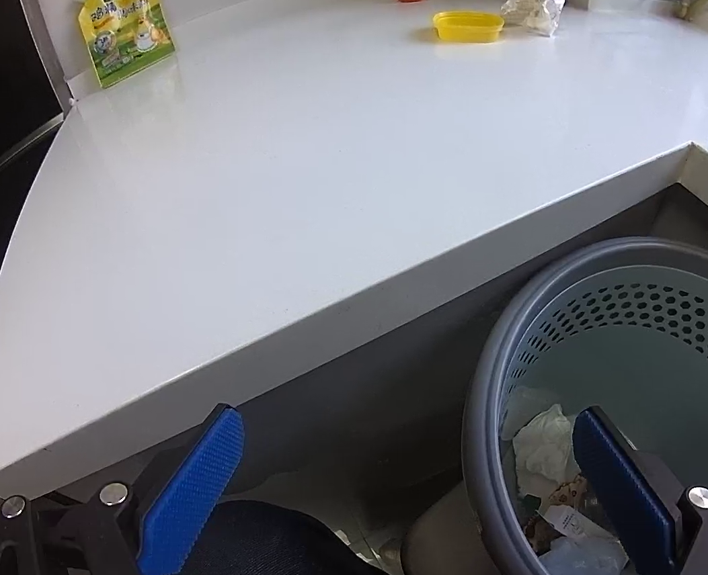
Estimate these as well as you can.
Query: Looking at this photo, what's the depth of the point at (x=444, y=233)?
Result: 17.4 cm
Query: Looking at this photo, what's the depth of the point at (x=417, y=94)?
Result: 26.8 cm
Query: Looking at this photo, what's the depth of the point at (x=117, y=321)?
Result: 17.3 cm
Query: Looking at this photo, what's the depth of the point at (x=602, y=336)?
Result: 29.6 cm
